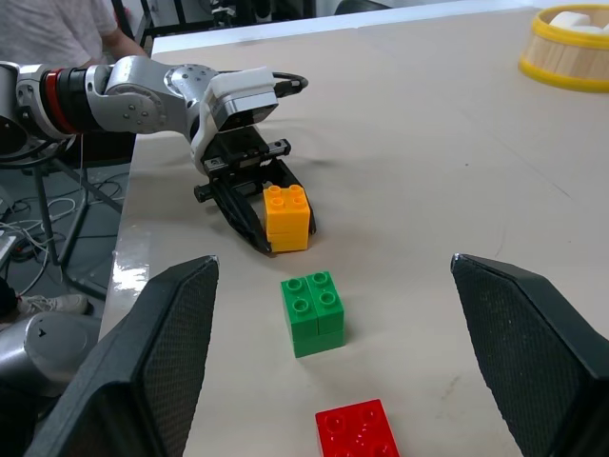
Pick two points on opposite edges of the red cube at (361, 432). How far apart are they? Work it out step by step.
Physical size ≈ 3.2 cm
Endpoints: (320, 441), (389, 427)
Size in pixels = sqrt((389 - 320)^2 + (441 - 427)^2) = 70 px
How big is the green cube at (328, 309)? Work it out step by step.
Physical size ≈ 3.6 cm
Endpoints: (320, 273), (333, 332)
Size in pixels = sqrt((333 - 320)^2 + (332 - 273)^2) = 60 px
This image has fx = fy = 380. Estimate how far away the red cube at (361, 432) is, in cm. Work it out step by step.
Distance = focal length * physical size / size in pixels = 380 * 3.2 / 70 = 17.4 cm
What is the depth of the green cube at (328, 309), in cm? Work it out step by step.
Distance = focal length * physical size / size in pixels = 380 * 3.6 / 60 = 22.8 cm
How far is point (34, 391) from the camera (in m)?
0.344
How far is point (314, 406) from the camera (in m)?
0.203
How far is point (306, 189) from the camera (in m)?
0.351
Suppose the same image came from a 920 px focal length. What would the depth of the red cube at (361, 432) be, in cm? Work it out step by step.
Distance = focal length * physical size / size in pixels = 920 * 3.2 / 70 = 42.1 cm
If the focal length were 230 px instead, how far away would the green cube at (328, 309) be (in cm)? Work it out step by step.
Distance = focal length * physical size / size in pixels = 230 * 3.6 / 60 = 13.8 cm
